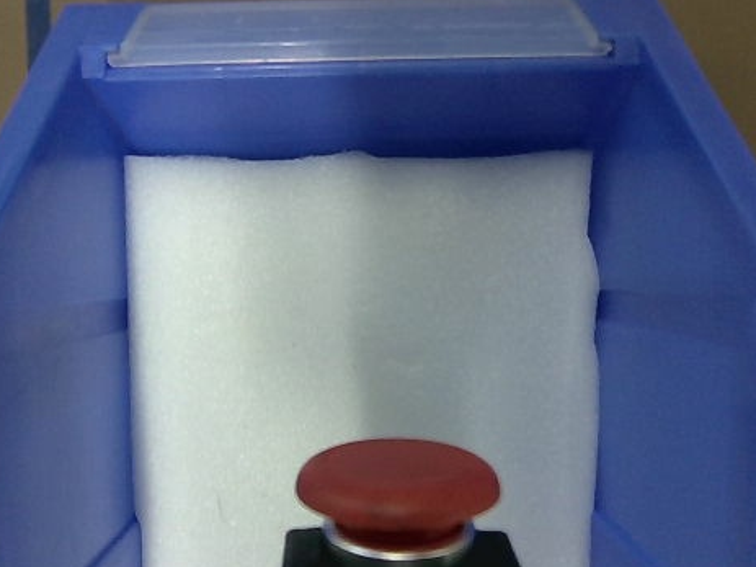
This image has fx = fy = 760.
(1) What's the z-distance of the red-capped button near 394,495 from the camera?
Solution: The red-capped button near 394,495 sits 0.13 m from the camera.
